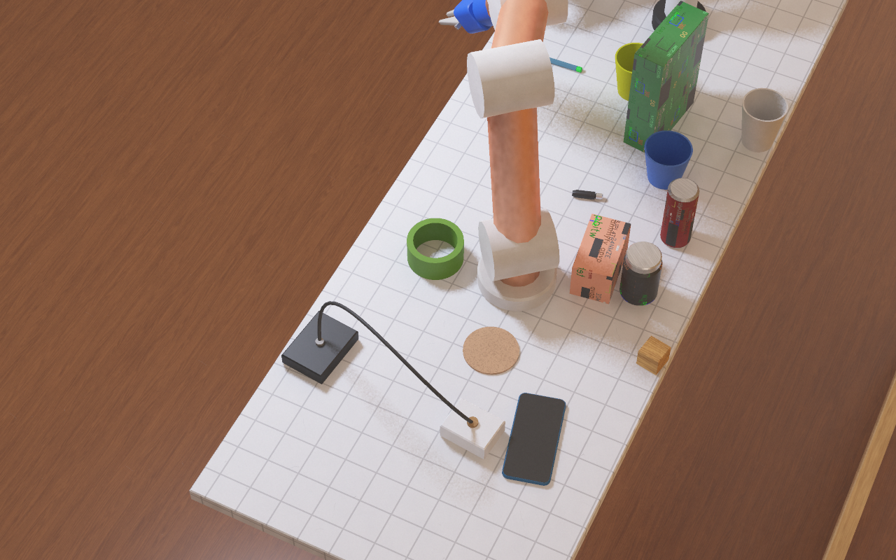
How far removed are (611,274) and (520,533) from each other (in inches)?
18.63

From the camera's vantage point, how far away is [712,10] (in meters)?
3.171

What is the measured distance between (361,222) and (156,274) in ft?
1.709

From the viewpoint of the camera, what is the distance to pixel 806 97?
4317mm

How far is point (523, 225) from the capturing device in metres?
2.629

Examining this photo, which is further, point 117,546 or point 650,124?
point 117,546

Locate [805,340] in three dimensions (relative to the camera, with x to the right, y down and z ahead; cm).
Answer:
(84.7, 14.3, 385.1)

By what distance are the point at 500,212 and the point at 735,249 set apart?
1524 mm

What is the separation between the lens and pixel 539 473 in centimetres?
254.7

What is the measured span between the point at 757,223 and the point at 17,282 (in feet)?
6.005

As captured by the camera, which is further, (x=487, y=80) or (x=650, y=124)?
(x=650, y=124)

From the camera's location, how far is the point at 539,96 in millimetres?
2470

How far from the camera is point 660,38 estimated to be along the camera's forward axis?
2.804m

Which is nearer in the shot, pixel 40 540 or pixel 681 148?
pixel 681 148

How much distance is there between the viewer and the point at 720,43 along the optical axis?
10.229 ft

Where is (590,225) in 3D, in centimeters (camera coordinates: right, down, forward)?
(24.1, -9.2, 275.6)

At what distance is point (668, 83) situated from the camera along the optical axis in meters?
2.836
